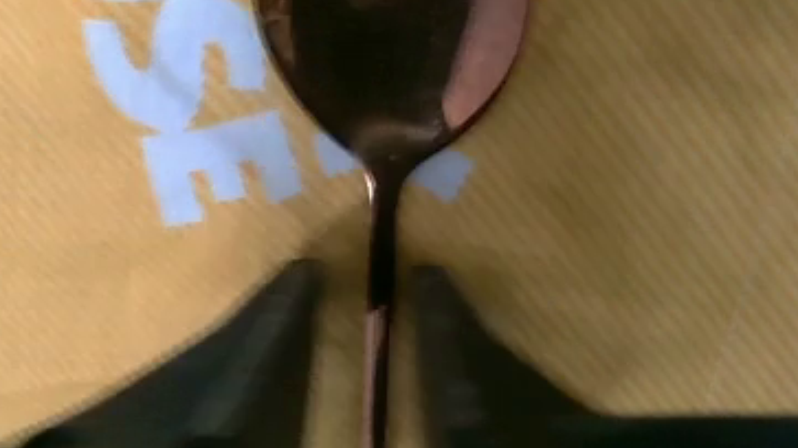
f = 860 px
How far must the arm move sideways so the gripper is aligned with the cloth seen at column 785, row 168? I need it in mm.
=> right by 64
